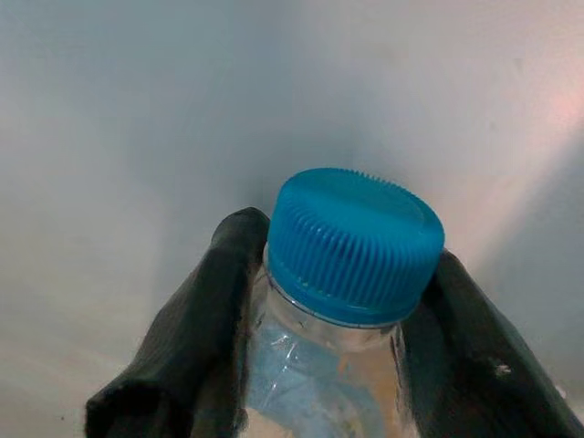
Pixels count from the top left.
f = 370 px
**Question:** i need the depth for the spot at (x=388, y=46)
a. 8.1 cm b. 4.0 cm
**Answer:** a

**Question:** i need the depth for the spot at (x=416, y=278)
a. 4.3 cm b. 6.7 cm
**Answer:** b

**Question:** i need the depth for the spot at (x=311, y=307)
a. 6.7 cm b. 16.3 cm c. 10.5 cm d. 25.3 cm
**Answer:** a

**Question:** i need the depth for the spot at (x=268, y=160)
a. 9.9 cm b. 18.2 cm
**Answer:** a

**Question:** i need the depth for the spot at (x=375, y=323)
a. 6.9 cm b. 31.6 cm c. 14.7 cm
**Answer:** a

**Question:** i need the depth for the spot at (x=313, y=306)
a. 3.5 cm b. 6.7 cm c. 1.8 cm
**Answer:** b

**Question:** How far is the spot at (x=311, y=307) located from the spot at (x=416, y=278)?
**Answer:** 2.0 cm

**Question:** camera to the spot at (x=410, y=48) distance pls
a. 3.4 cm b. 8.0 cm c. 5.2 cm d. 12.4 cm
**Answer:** b

